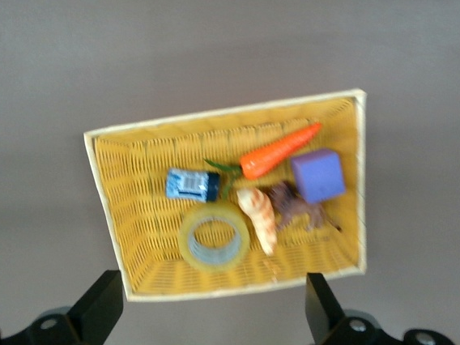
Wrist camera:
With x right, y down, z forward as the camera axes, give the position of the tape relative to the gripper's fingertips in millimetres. (-36, 96, 355)
